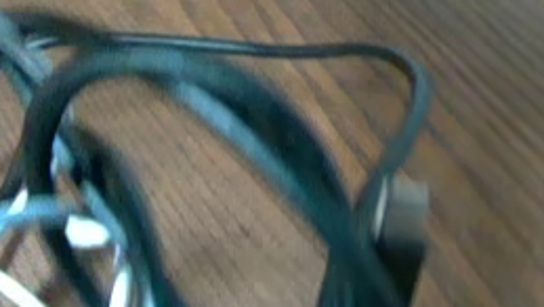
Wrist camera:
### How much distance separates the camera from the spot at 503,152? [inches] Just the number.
9.6

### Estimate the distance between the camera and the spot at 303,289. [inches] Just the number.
8.8

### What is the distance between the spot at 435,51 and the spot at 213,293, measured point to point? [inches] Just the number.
5.1

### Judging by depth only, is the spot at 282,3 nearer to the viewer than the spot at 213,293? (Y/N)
N

